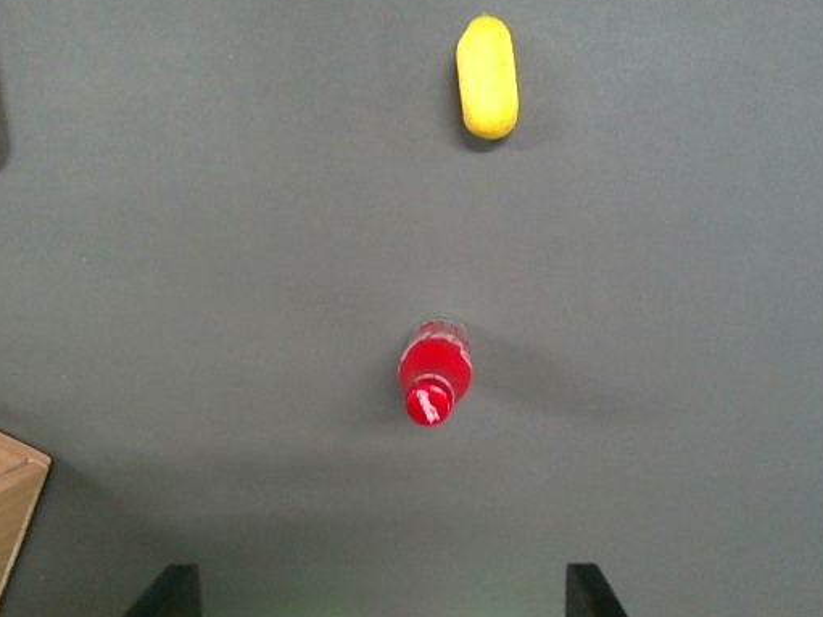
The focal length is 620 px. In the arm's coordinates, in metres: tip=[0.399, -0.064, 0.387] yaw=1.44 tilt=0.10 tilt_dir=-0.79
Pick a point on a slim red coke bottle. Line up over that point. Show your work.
Slim red coke bottle: at (434, 369)
Going straight down, the gripper lands at: (426, 365)
Offset right in the image ≈ 0.004 m
Offset up in the image ≈ -0.003 m
Image right, in the arm's axes = (cos(yaw), sin(yaw)) = (cos(1.44), sin(1.44)) = (0.130, 0.991)
Image up, in the arm's axes = (-sin(yaw), cos(yaw)) = (-0.991, 0.130)
Move = offset right × image right + offset up × image up = 0.004 × (0.130, 0.991) + (-0.003) × (-0.991, 0.130) = (0.003, 0.004) m
New position = tip + move = (0.399, -0.064) + (0.003, 0.004) = (0.402, -0.060) m
Distance to move = √(0.003² + 0.004²) = 0.005 m
Lined up to begin with (within 0.02 m)? 0.005 < 0.02, so yes
